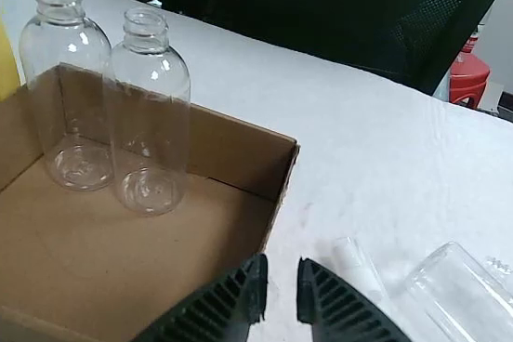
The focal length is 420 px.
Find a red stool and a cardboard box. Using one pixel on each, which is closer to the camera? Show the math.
Red stool: pixel (471, 72), depth ≈ 140.2 cm
Cardboard box: pixel (83, 271), depth ≈ 22.9 cm
Depths: 22.9 < 140.2
Closer: cardboard box
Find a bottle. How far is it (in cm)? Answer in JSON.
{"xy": [147, 74], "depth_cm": 20.6}
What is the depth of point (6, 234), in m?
0.233
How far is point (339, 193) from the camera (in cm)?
31.2
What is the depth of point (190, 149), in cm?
27.8
